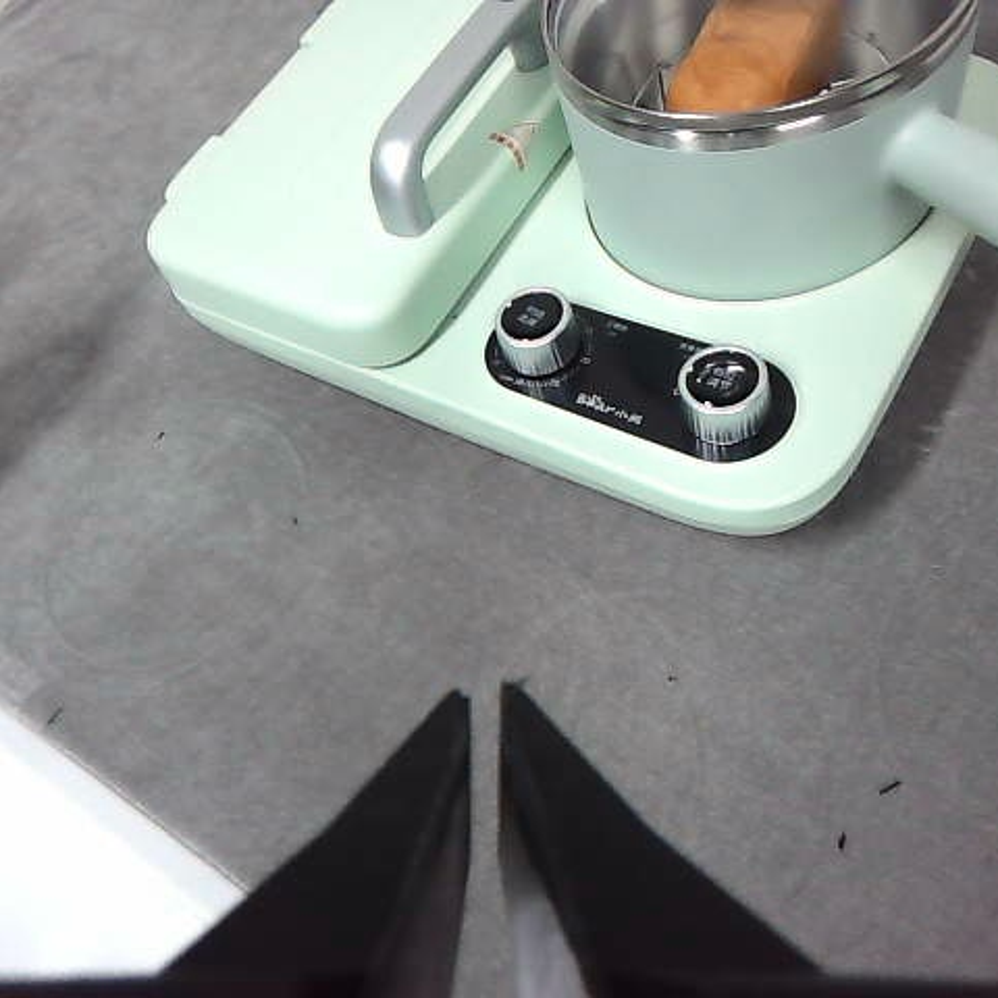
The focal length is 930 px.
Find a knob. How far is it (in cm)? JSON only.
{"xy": [724, 379], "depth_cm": 35.1}
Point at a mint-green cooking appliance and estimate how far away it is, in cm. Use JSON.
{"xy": [383, 229], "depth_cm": 42.0}
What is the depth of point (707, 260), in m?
0.37
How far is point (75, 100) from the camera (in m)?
0.72
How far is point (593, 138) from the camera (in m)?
0.36
